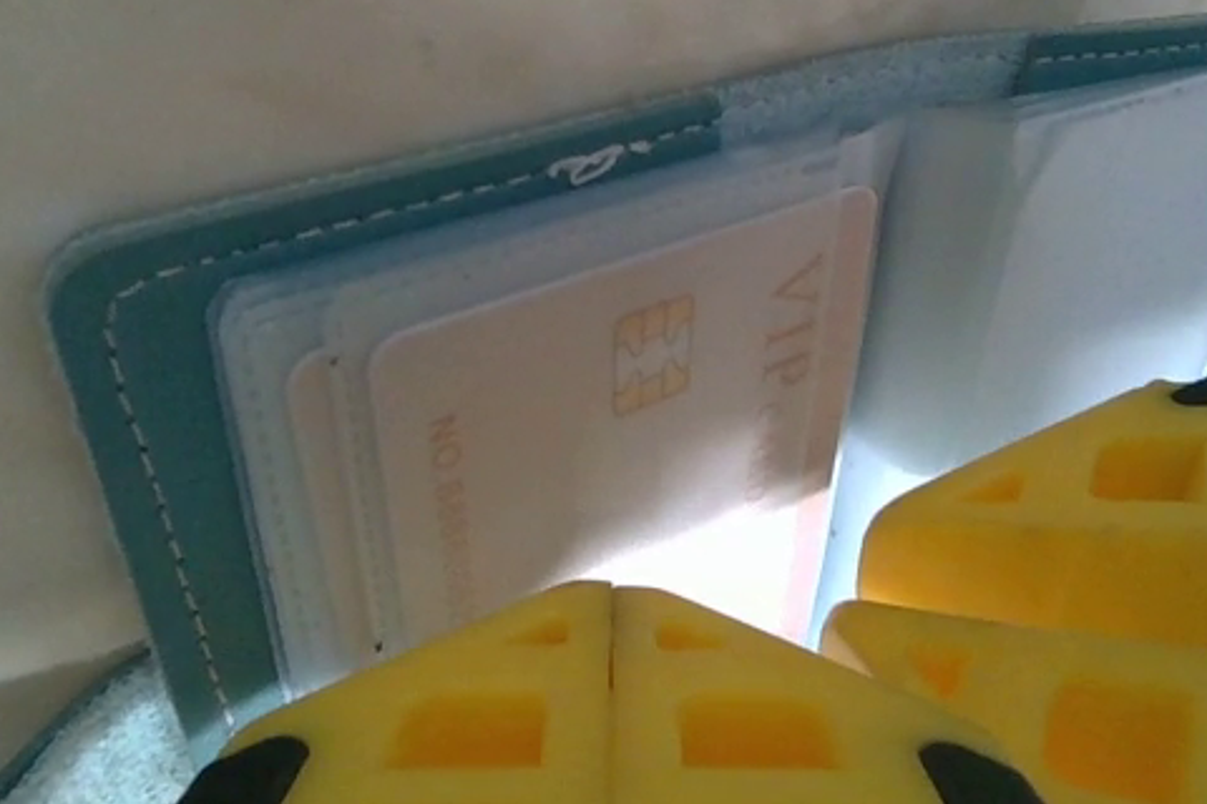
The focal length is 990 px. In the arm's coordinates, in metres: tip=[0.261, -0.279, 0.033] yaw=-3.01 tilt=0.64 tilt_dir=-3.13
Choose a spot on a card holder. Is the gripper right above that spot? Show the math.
Card holder: at (199, 327)
Going straight down, the gripper lands at: (563, 580)
Offset right in the image ≈ -0.026 m
Offset up in the image ≈ 0.038 m
Image right, in the arm's axes = (cos(yaw), sin(yaw)) = (cos(-3.01), sin(-3.01)) = (-0.991, -0.131)
Image up, in the arm's axes = (-sin(yaw), cos(yaw)) = (0.131, -0.991)
Move = offset right × image right + offset up × image up = -0.026 × (-0.991, -0.131) + 0.038 × (0.131, -0.991) = (0.031, -0.034) m
New position = tip + move = (0.261, -0.279) + (0.031, -0.034) = (0.292, -0.313) m
Length of the move = √(0.031² + (-0.034)²) = 0.046 m
Lined up (within 0.02 m)? 0.046 ≥ 0.02, so no
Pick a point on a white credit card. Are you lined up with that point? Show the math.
White credit card: at (624, 423)
Going straight down, the gripper lands at: (563, 580)
Offset right in the image ≈ 0.007 m
Offset up in the image ≈ 0.017 m
Image right, in the arm's axes = (cos(yaw), sin(yaw)) = (cos(-3.01), sin(-3.01)) = (-0.991, -0.131)
Image up, in the arm's axes = (-sin(yaw), cos(yaw)) = (0.131, -0.991)
Move = offset right × image right + offset up × image up = 0.007 × (-0.991, -0.131) + 0.017 × (0.131, -0.991) = (-0.005, -0.018) m
New position = tip + move = (0.261, -0.279) + (-0.005, -0.018) = (0.256, -0.297) m
Length of the move = √((-0.005)² + (-0.018)²) = 0.019 m
Lined up (within 0.02 m)? 0.019 < 0.02, so yes
